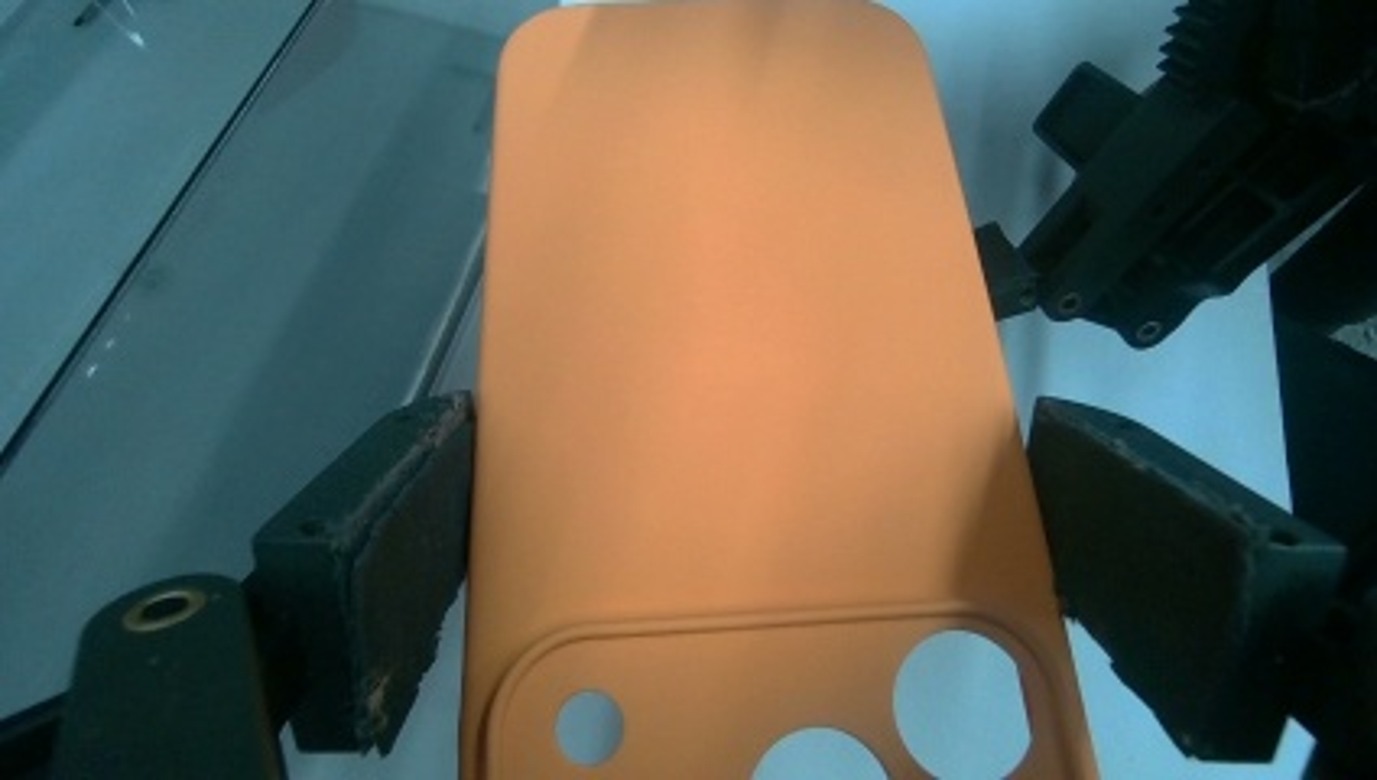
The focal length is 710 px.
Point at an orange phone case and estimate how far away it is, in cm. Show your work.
Pixel: (758, 505)
Edges: (479, 391), (1005, 387)
Span in the image = sqrt((1005 - 479)**2 + (391 - 387)**2) = 526 px
Real span ~ 6.6 cm
Distance = focal length * real span / span in the image = 710 * 6.6 / 526 = 8.9 cm
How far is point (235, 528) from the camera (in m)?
0.162
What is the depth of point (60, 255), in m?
0.184
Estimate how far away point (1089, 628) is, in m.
0.078
